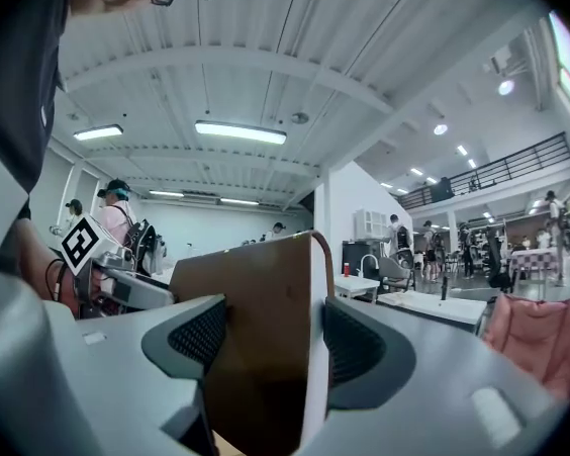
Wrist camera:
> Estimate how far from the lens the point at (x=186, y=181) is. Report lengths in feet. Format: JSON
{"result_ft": 12.1}
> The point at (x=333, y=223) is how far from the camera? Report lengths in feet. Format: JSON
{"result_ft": 8.1}
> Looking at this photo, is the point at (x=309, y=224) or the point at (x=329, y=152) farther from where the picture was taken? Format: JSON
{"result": "point at (x=309, y=224)"}
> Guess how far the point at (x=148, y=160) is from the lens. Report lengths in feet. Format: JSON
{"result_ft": 8.0}
